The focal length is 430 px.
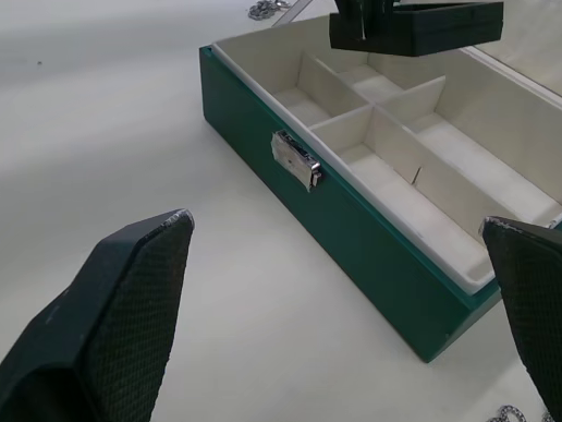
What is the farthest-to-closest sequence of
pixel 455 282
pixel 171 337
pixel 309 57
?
pixel 309 57 > pixel 455 282 > pixel 171 337

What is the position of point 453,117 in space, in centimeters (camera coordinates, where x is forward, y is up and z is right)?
(32.5, 7.4, 13.6)

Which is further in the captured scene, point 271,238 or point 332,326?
point 271,238

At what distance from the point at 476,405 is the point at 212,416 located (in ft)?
0.40

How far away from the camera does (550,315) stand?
7.4cm

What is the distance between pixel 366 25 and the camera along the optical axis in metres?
0.21

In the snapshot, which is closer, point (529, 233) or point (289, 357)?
point (529, 233)

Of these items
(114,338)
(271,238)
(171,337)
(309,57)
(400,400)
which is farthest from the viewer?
(309,57)

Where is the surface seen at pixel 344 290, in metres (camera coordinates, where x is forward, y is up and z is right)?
(0.233, -0.043, 0.035)

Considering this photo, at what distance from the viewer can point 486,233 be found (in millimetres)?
103

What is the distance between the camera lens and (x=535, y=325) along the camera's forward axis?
0.261ft

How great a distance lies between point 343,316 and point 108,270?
17.1 centimetres

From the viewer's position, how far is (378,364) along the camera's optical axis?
0.21m

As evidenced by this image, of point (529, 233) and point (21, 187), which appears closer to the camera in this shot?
point (529, 233)

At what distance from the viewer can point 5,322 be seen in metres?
0.21

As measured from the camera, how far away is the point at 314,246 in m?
0.25

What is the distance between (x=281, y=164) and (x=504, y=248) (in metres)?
0.15

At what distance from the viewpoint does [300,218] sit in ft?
0.85

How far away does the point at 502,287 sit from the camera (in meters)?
0.09

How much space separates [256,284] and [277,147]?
74 millimetres

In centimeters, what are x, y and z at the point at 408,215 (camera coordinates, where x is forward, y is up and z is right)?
(26.7, -0.3, 8.1)

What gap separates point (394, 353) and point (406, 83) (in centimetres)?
23.3

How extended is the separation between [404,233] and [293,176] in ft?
0.26
